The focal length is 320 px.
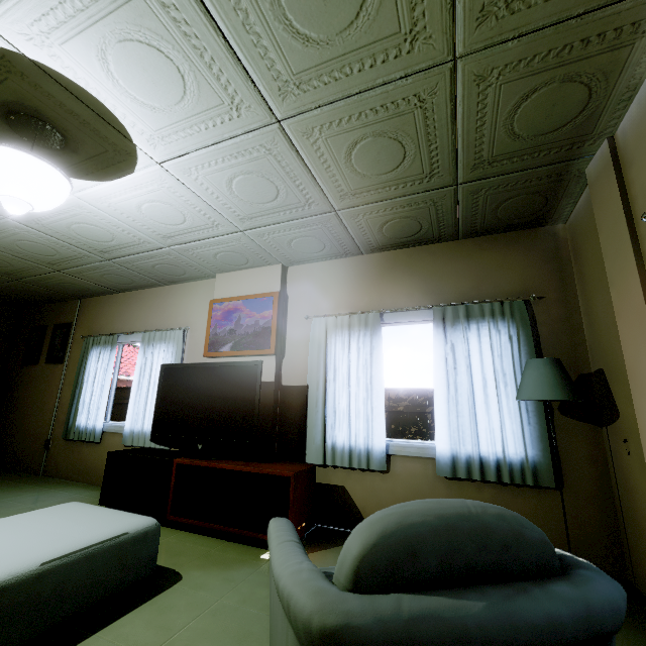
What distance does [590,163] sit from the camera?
2.22 metres

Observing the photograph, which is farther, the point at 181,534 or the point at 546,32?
the point at 181,534

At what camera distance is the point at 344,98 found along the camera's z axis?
5.97 feet

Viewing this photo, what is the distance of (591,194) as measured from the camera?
2229 millimetres

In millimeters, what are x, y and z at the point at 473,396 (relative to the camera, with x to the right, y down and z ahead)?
(1337, 648, 2861)

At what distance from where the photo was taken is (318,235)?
329 cm

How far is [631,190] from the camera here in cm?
187

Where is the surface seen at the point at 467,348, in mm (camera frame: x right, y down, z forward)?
(1329, 236, 2963)

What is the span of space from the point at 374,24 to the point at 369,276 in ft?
7.54

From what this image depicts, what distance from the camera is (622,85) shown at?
1701mm

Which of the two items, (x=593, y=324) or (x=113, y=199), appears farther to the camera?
(x=113, y=199)

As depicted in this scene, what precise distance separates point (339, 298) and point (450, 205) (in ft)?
4.83

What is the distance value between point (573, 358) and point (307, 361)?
2.46m

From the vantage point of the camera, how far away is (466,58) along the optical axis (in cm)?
159

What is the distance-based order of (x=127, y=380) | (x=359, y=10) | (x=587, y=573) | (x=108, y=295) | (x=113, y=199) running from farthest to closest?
(x=127, y=380), (x=108, y=295), (x=113, y=199), (x=359, y=10), (x=587, y=573)

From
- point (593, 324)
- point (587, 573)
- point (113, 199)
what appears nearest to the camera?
point (587, 573)

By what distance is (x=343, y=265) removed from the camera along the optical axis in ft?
12.3

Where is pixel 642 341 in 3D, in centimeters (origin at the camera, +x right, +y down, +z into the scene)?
(177, 10, 179)

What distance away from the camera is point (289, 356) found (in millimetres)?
3730

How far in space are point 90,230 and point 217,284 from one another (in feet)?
4.75

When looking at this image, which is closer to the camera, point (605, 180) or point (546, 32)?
point (546, 32)

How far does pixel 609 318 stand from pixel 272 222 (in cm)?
277

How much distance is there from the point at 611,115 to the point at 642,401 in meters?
1.65
